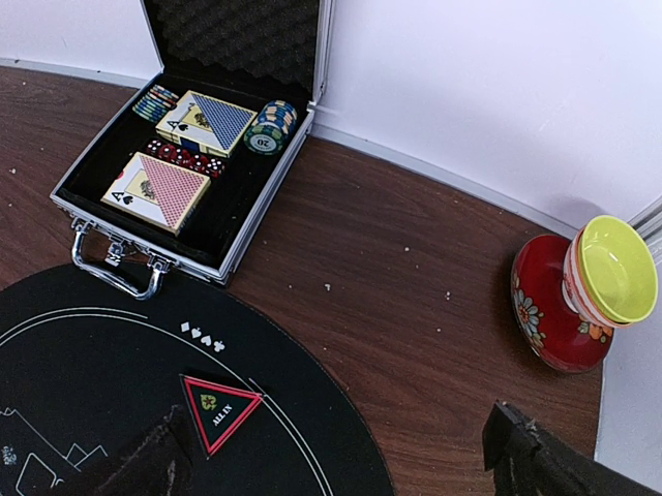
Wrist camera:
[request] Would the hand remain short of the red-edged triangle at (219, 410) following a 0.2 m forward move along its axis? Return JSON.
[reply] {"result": false}
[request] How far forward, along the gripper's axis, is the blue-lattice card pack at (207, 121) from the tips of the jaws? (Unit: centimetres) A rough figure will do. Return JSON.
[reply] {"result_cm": 29}
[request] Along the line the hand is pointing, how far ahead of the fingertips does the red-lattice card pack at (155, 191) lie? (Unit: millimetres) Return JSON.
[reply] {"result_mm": 221}
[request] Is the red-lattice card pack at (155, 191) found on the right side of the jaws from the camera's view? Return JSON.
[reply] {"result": false}
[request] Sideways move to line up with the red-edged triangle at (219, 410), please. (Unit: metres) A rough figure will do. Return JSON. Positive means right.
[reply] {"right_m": -0.09}
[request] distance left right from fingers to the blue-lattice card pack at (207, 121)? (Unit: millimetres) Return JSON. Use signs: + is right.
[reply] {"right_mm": -136}
